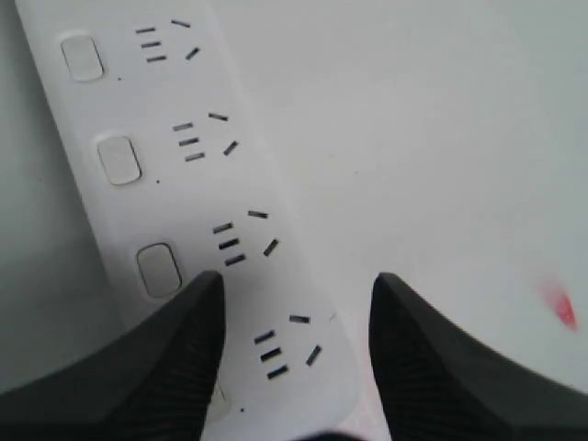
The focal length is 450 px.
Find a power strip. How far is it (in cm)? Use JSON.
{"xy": [178, 184], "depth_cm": 16.6}
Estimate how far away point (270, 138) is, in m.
0.21
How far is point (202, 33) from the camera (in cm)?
18.7
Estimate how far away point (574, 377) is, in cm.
23.0
